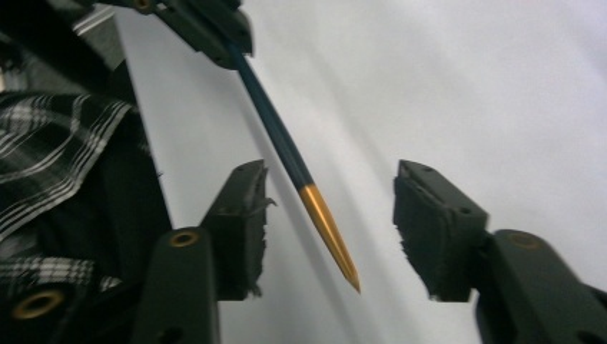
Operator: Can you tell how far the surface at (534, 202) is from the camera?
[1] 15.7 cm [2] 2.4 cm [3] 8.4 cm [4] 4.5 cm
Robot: [1]
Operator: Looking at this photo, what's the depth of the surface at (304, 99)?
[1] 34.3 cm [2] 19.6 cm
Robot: [2]
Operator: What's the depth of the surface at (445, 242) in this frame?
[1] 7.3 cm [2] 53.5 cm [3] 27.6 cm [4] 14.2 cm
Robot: [1]
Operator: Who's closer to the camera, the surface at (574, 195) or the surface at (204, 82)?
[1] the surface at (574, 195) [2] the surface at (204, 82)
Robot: [1]
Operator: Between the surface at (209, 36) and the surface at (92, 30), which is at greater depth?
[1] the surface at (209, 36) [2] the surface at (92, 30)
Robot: [2]
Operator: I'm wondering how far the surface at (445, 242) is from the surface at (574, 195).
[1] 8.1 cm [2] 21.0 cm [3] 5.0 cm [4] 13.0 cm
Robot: [4]
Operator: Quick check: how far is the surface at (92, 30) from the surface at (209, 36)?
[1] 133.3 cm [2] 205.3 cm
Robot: [1]
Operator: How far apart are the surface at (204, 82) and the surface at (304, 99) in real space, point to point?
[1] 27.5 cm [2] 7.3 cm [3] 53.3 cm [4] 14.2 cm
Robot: [2]
